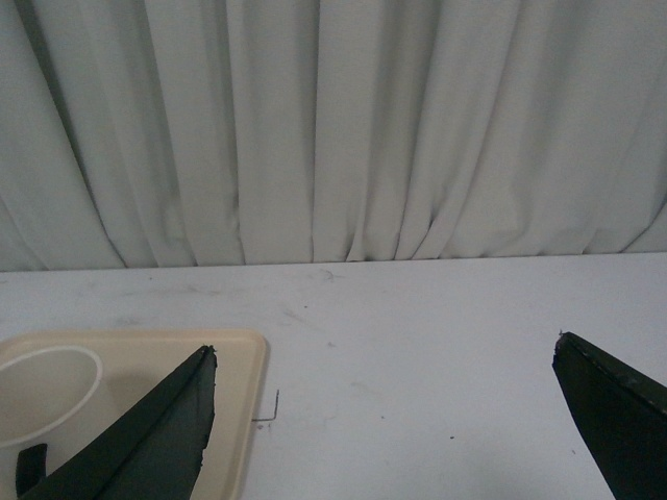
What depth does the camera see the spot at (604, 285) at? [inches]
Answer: Roughly 23.0 inches from the viewpoint.
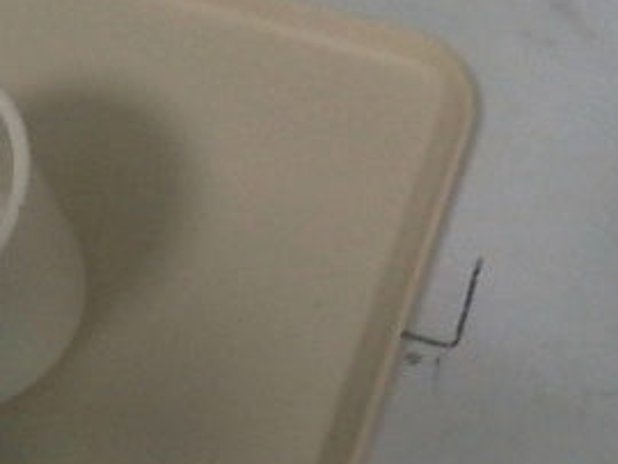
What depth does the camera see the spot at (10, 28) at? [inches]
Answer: Roughly 15.5 inches from the viewpoint.
